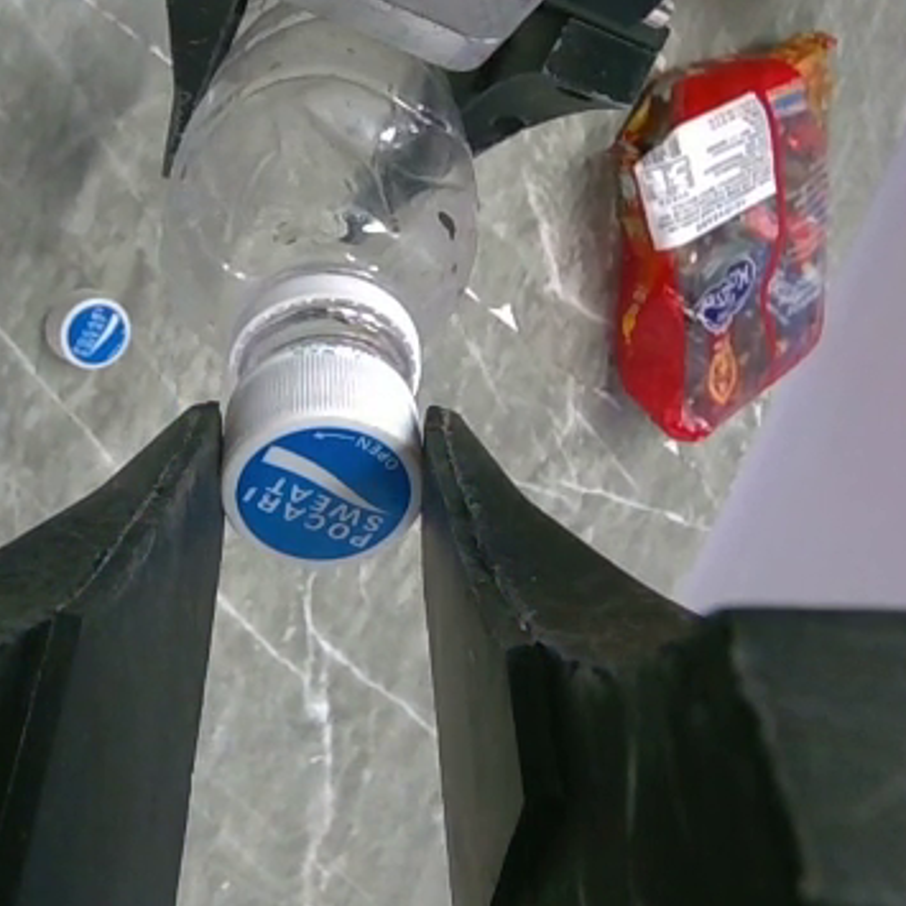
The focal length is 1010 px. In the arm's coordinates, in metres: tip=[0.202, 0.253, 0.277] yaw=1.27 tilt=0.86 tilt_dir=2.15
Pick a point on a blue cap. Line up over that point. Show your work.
Blue cap: at (320, 493)
Spot straight below the gripper: (319, 432)
Offset right in the image ≈ -0.010 m
Offset up in the image ≈ -0.002 m
Image right, in the arm's axes = (cos(yaw), sin(yaw)) = (cos(1.27), sin(1.27)) = (0.296, 0.955)
Image up, in the arm's axes = (-sin(yaw), cos(yaw)) = (-0.955, 0.296)
Move = offset right × image right + offset up × image up = -0.010 × (0.296, 0.955) + (-0.002) × (-0.955, 0.296) = (-0.001, -0.010) m
Target = tip + move = (0.202, 0.253) + (-0.001, -0.010) = (0.201, 0.243) m
Distance to move = √((-0.001)² + (-0.010)²) = 0.010 m
Lined up already (within 0.02 m)? 0.010 < 0.02, so yes
